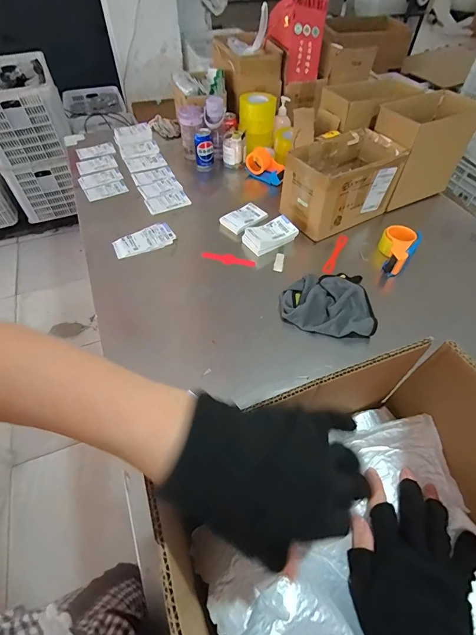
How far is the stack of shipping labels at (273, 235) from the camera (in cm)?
94.0
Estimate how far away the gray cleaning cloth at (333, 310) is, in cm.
79.3
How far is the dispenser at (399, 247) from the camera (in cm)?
89.5
